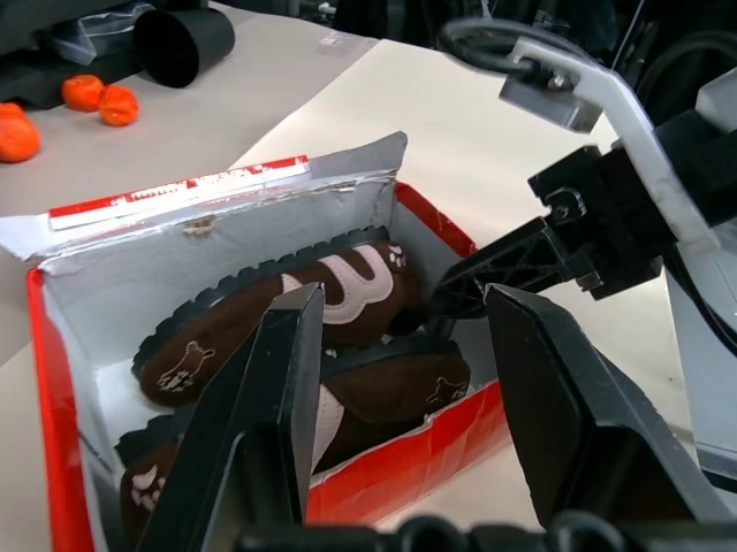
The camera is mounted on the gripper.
Prompt: Distance from camera: which is greater, pixel x=385, y=508 or the red-orange cardboard shoebox at x=405, y=457? Use a full sentence.
Response: When pixel x=385, y=508 and the red-orange cardboard shoebox at x=405, y=457 are compared by camera distance, the farther is pixel x=385, y=508.

Prompt: Which one is more distant from the lens: pixel x=402, y=416 or pixel x=655, y=301? Use a full sentence.
Response: Measured from the camera, the farther of pixel x=402, y=416 and pixel x=655, y=301 is pixel x=655, y=301.

Prompt: Along the viewing direction, how far away is pixel x=608, y=238? Use a full sentence.
Response: Seen from the camera, pixel x=608, y=238 lies at a depth of 17.8 centimetres.

Prompt: Please report how much more distance separates the camera from pixel x=396, y=510 than from pixel x=677, y=174. Use a full sentence.
Response: With pixel x=677, y=174 set to zero depth, pixel x=396, y=510 sits at 4.1 centimetres.

Prompt: Say the depth of pixel x=375, y=395. Use a full sentence.
Response: The estimated depth of pixel x=375, y=395 from the camera is 18.3 centimetres.

Prompt: Estimate the real-world distance between pixel x=402, y=416 and pixel x=375, y=395. Use a full sentence.
Response: Pixel x=375, y=395 lies at a distance from pixel x=402, y=416 of about 1.8 centimetres.

